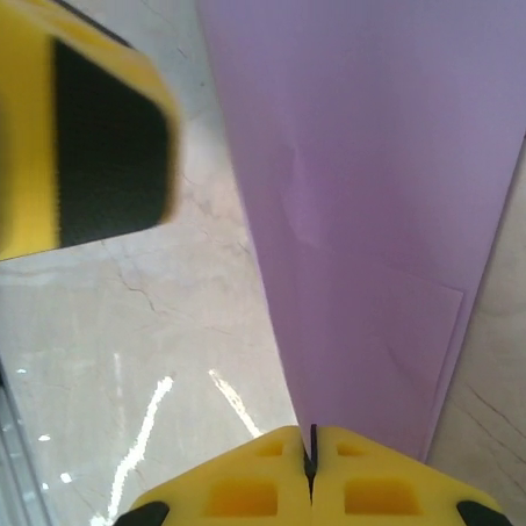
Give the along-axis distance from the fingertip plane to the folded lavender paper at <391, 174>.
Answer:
about 3.4 centimetres
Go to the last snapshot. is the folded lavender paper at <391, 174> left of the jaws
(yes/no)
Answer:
no
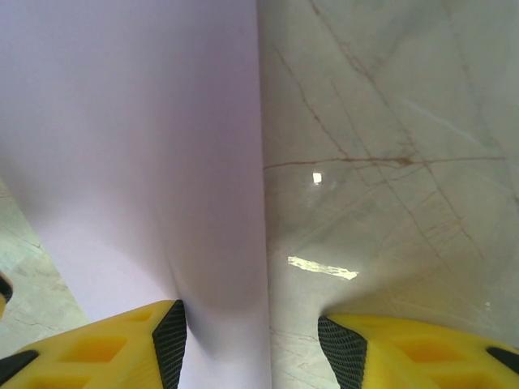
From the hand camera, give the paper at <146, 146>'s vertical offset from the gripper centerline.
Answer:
up: 5.1 centimetres
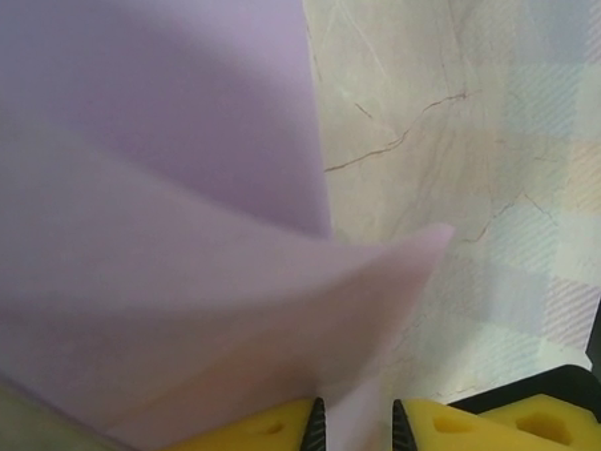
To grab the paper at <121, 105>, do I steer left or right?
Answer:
left
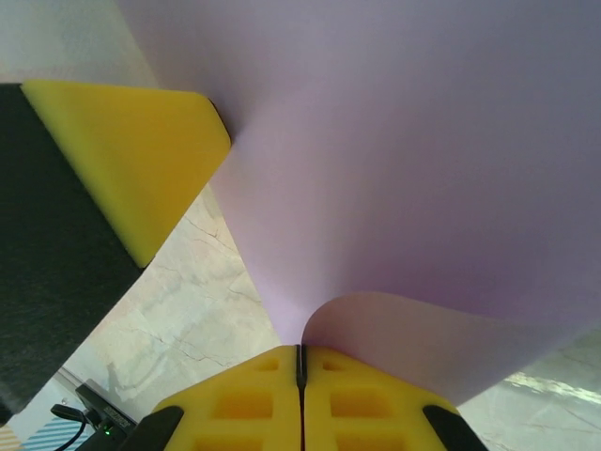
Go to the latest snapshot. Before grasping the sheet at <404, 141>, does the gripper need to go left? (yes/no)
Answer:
no
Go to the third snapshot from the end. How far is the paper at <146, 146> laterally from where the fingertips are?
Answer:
left: 2.6 centimetres
